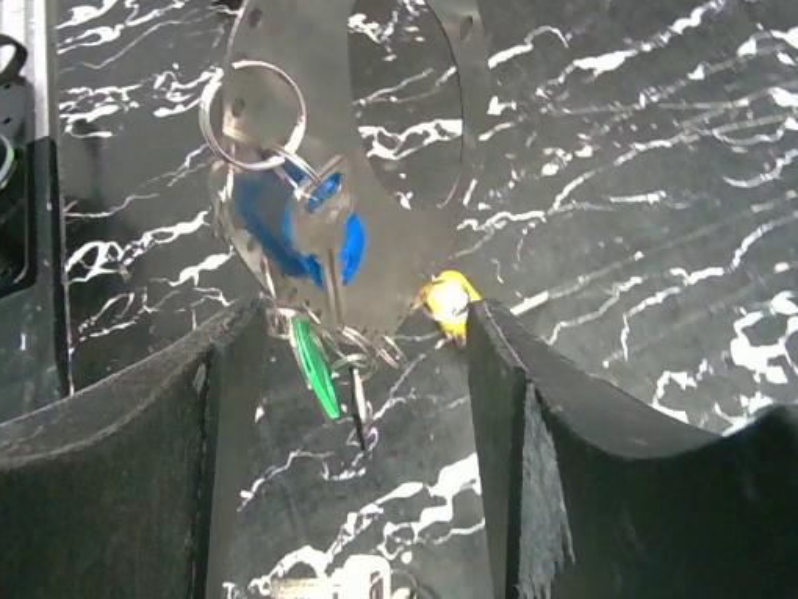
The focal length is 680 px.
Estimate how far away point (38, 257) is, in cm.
41.8
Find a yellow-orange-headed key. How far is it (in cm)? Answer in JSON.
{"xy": [451, 302], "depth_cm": 33.2}
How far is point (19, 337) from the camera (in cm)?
38.8
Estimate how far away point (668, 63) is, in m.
0.390
